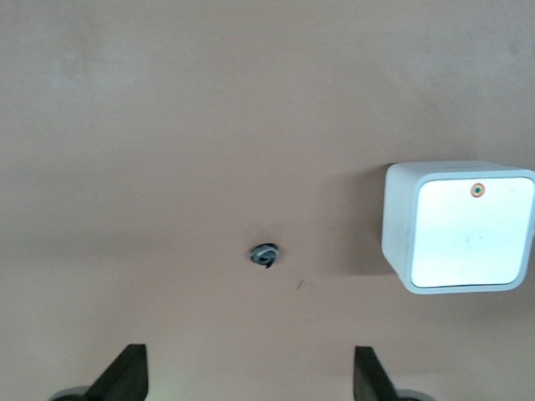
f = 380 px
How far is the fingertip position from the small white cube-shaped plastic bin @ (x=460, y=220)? Approx. 34.9 cm
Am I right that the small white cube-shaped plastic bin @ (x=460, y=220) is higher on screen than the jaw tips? Yes
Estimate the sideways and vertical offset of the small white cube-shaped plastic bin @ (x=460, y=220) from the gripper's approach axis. 22.0 cm right; 5.0 cm up
